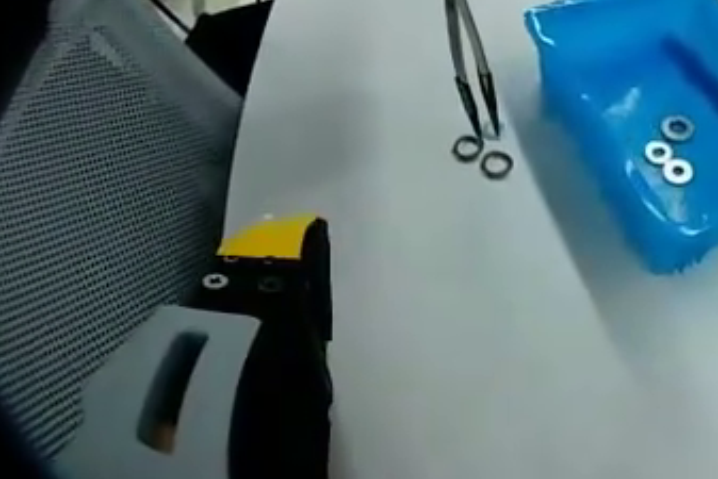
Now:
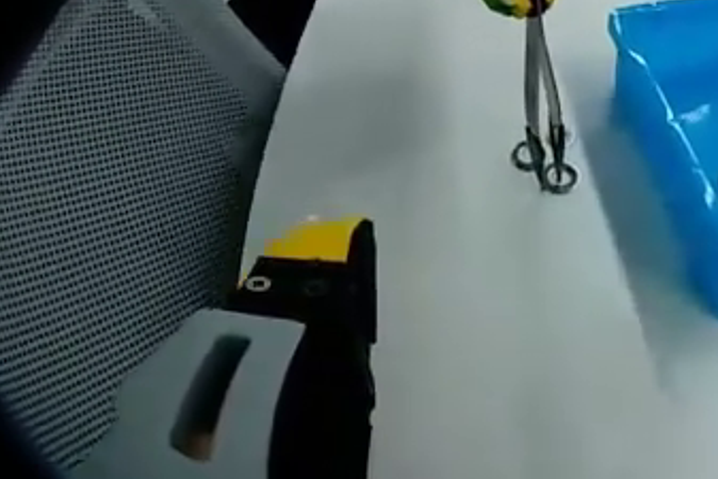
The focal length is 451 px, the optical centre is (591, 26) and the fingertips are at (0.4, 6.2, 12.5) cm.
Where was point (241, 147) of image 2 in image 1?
[208, 183]
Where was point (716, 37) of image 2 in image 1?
[633, 26]
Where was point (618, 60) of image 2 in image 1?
[540, 55]
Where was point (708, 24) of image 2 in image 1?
[623, 15]
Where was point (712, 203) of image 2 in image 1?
[637, 171]
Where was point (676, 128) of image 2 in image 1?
[591, 105]
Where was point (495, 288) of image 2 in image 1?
[447, 271]
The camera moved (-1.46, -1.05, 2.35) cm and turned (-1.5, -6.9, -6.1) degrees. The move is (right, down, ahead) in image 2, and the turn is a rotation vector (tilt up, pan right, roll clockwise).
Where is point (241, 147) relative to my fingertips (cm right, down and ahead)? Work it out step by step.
In image 1: (208, 183)
Lens distortion: too large to triangulate
Estimated depth ≈ 21.7 cm
Right of the camera ≈ -22.4 cm
Down from the camera ≈ 7.8 cm
From the fingertips = (right, down, depth) - fingertips = (-22.4, 7.8, 21.7) - (0.4, 6.2, 12.5) = (-22.8, 1.6, 9.2) cm
Between the fingers? no
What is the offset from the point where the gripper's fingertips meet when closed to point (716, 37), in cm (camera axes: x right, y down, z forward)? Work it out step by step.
In image 1: (633, 26)
Lens distortion: too large to triangulate
Estimated depth ≈ 27.6 cm
Right of the camera ≈ 7.9 cm
Down from the camera ≈ 0.7 cm
From the fingertips = (right, down, depth) - fingertips = (7.9, 0.7, 27.6) - (0.4, 6.2, 12.5) = (7.5, -5.5, 15.1) cm
Between the fingers? no
